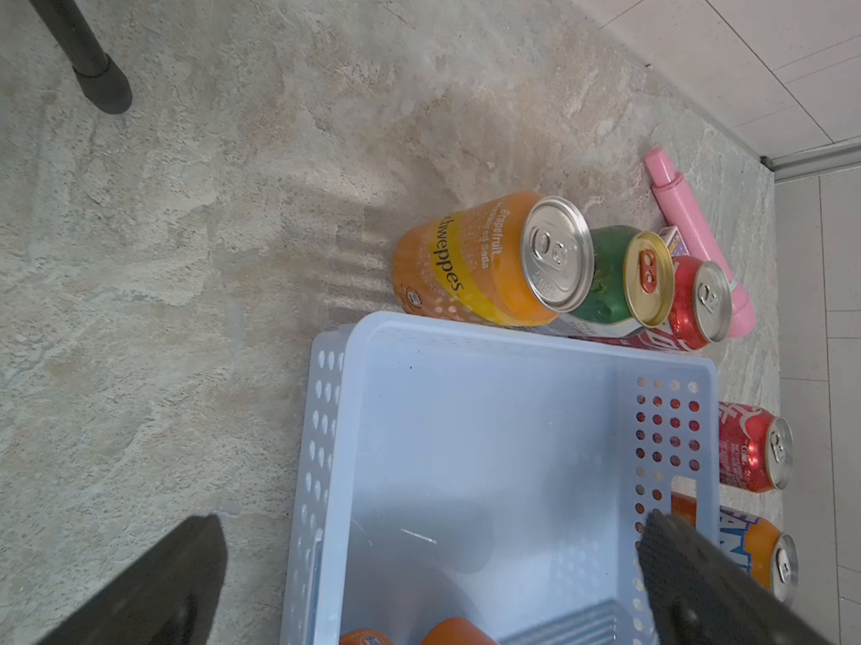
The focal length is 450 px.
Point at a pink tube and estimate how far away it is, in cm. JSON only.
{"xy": [671, 190], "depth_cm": 46.5}
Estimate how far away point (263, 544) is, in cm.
23.7
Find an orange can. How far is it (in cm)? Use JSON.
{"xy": [496, 263], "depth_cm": 21.1}
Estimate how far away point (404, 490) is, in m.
0.28
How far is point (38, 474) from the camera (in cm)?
18.9
